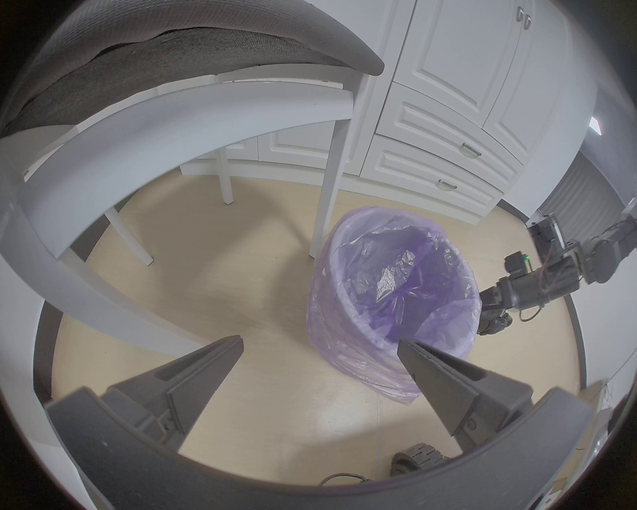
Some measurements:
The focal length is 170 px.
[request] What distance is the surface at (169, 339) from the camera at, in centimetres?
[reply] 28.5 cm
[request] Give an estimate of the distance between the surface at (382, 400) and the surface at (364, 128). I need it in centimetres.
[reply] 76.8 cm
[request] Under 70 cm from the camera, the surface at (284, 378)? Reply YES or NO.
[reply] YES
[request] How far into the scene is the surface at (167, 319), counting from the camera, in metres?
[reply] 0.308 m
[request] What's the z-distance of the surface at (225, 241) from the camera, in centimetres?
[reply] 46.4 cm
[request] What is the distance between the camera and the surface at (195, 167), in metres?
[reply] 0.603 m
